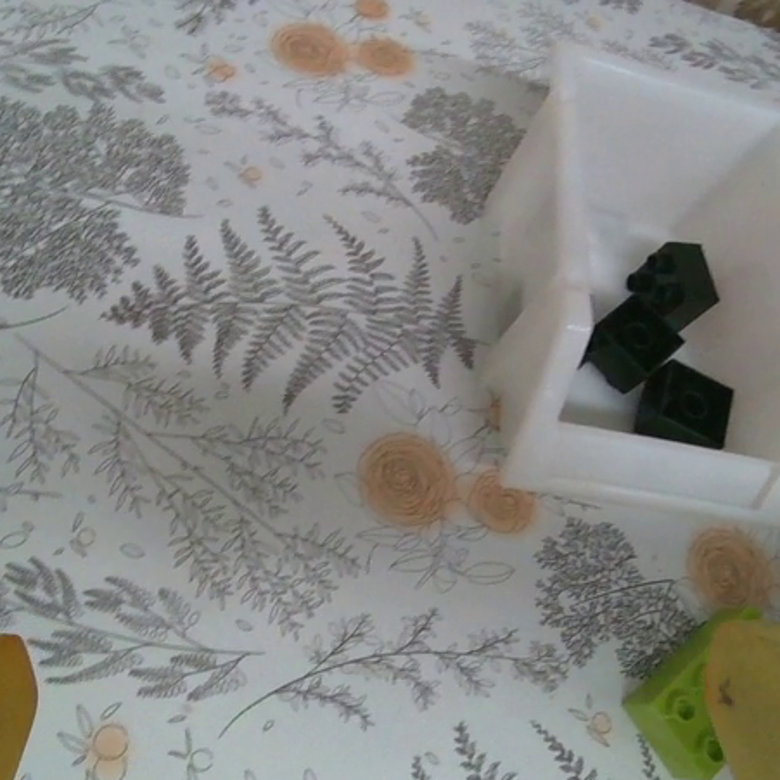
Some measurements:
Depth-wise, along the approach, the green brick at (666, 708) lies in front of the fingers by 0.10 meters.
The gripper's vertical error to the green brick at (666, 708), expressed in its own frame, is 0.13 meters down.
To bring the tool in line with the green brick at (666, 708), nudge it right.
